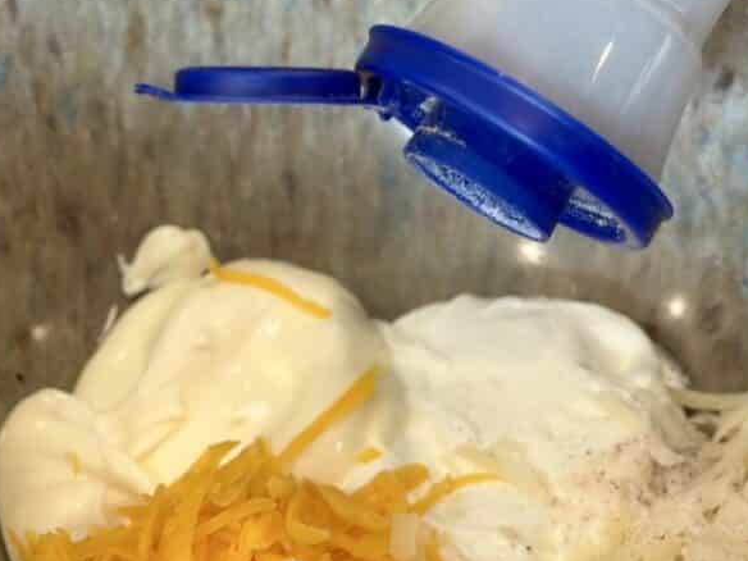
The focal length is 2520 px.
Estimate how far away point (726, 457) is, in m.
0.46
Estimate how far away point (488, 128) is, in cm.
39.5
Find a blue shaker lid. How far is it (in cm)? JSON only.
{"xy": [463, 135], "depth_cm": 39.9}
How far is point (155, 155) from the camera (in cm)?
50.4
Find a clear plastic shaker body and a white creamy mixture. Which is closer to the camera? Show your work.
Clear plastic shaker body: pixel (616, 1), depth ≈ 40.1 cm
White creamy mixture: pixel (423, 410), depth ≈ 48.1 cm
Depths: 40.1 < 48.1
Answer: clear plastic shaker body
